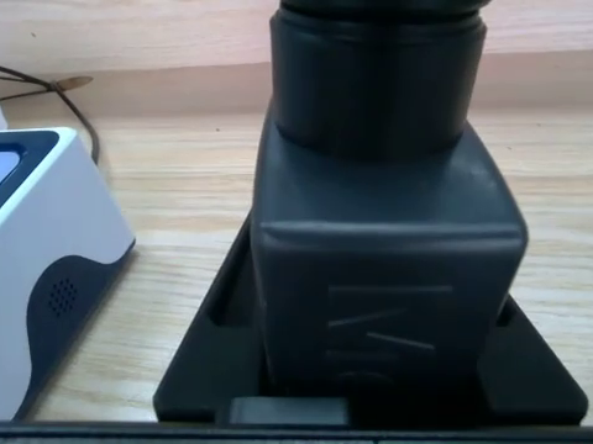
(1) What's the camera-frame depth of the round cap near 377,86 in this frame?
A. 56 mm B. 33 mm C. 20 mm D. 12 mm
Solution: A. 56 mm
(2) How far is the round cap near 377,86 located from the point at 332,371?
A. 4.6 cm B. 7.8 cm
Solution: A. 4.6 cm
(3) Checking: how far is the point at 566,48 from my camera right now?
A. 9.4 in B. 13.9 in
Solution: B. 13.9 in
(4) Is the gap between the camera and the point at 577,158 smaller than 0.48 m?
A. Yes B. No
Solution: A. Yes
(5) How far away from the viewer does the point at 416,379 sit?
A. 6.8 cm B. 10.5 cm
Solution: A. 6.8 cm
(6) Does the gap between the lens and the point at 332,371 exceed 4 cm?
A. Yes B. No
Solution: A. Yes
